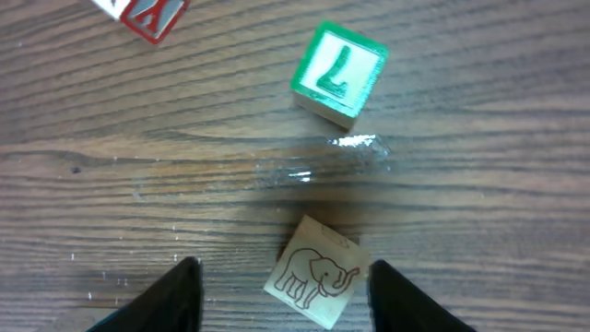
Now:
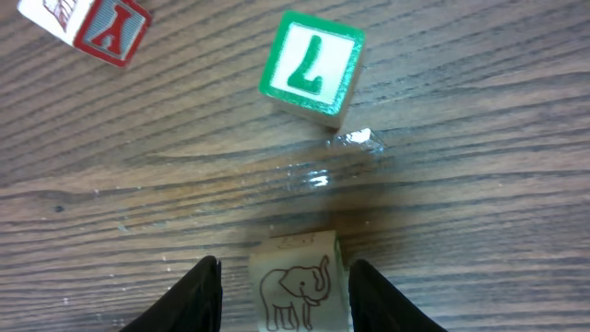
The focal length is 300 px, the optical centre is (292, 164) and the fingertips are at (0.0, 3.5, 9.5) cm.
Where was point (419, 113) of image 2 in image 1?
[422, 126]
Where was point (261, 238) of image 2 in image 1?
[267, 219]
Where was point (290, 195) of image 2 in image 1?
[299, 183]
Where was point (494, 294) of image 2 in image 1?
[463, 289]
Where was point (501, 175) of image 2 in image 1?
[485, 188]
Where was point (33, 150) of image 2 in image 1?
[56, 111]
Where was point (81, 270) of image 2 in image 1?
[91, 230]
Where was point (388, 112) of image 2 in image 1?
[395, 121]
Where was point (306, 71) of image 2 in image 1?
[334, 76]
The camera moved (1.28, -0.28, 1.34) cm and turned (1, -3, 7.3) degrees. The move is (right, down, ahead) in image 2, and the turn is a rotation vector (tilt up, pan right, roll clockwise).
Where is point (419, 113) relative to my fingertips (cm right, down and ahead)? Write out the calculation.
Same point in image 1: (422, 126)
Lens distortion: small
With the camera's turn undone = (422, 126) rotated by (-1, 3, -7.3) degrees = (435, 113)
Disparity in x = 435 - 419 = 16 px
Pixels from centre = 435 - 292 = 143 px
Depth = (focal length * move right - pixels from centre * move ahead) / disparity = (300 * 1.28 - 143 * 1.34) / 16 = (384 - 191.62) / 16 = 192.38 / 16 = 12.0 cm
Right of the camera = (x - centre x) * depth / focal length = (419 - 292) * 12.0 / 300 = 5.1 cm
Down from the camera = (y - centre y) * depth / focal length = (113 - 164) * 12.0 / 300 = -2.0 cm
From the fingertips = (right, down, depth) - fingertips = (5.1, -2.0, 12.0) - (0.0, 3.5, 9.5) = (5.1, -5.5, 2.5) cm
Would the fingertips close on that exact spot? no
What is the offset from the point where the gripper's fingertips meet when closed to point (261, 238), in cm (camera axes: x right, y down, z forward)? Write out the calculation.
Same point in image 1: (267, 219)
Lens distortion: small
With the camera's turn undone = (267, 219) rotated by (-1, 3, -7.3) degrees = (290, 226)
Disparity in x = 290 - 261 = 29 px
Pixels from centre = 290 - 292 = -2 px
Depth = (focal length * move right - pixels from centre * move ahead) / disparity = (300 * 1.28 - (-2) * 1.34) / 29 = (384 - (-2.68)) / 29 = 386.68 / 29 = 13.3 cm
Right of the camera = (x - centre x) * depth / focal length = (261 - 292) * 13.3 / 300 = -1.4 cm
Down from the camera = (y - centre y) * depth / focal length = (238 - 164) * 13.3 / 300 = 3.3 cm
From the fingertips = (right, down, depth) - fingertips = (-1.4, 3.3, 13.3) - (0.0, 3.5, 9.5) = (-1.4, -0.2, 3.8) cm
Would the fingertips close on that exact spot? no
